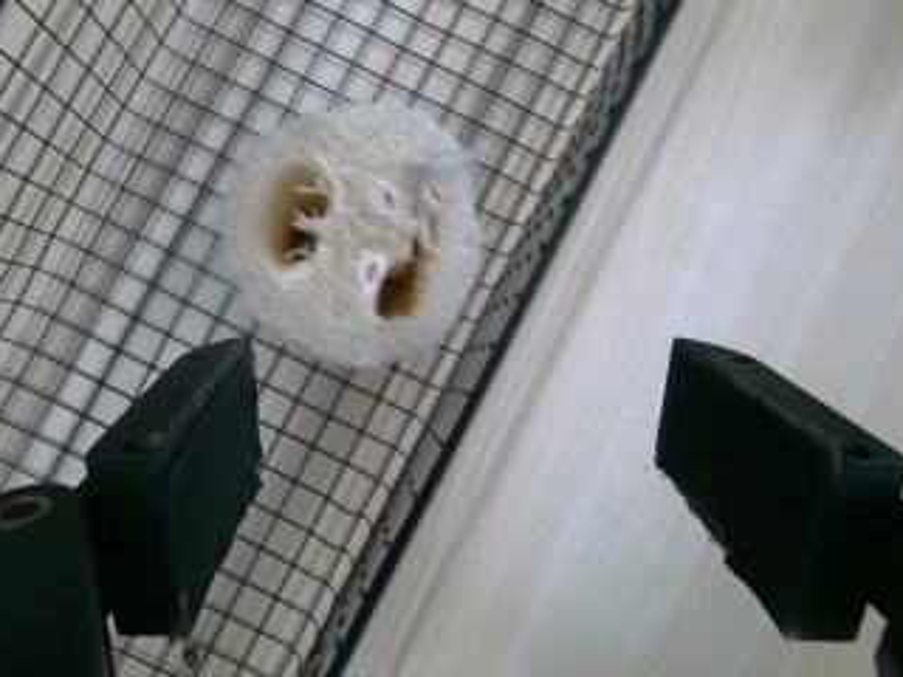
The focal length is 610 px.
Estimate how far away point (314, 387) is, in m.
0.216
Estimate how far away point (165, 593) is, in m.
0.069
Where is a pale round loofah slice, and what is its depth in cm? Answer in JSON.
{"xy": [354, 235], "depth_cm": 14.0}
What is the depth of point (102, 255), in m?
0.217
